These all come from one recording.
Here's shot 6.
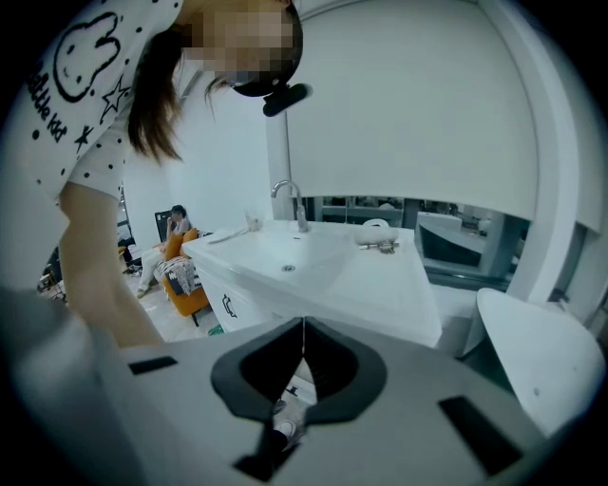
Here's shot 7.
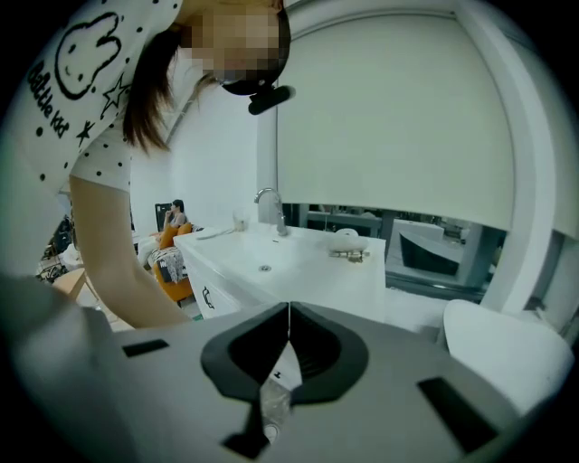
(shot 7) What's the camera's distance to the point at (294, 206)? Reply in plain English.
From the look of it, the point at (294, 206) is 122.2 cm from the camera.
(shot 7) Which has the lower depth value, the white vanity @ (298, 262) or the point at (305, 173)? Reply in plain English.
Of the white vanity @ (298, 262) and the point at (305, 173), nearest the camera position is the white vanity @ (298, 262).
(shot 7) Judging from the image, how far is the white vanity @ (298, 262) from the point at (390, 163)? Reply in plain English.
The distance separating the white vanity @ (298, 262) and the point at (390, 163) is roughly 66.2 cm.
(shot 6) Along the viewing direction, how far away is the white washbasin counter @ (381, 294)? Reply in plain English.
The z-distance from the camera to the white washbasin counter @ (381, 294) is 25.7 cm.
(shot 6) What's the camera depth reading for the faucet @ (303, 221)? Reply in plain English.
The faucet @ (303, 221) has a depth from the camera of 64.7 cm.
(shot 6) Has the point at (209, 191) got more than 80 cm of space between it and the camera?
Yes
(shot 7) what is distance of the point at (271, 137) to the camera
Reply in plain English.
The camera is separated from the point at (271, 137) by 87.8 cm.
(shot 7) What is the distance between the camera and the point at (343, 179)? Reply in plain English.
In camera coordinates, the point at (343, 179) has a depth of 71.3 cm.
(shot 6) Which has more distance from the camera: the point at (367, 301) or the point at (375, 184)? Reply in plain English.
For the point at (375, 184) versus the point at (367, 301), the deeper object is the point at (375, 184).
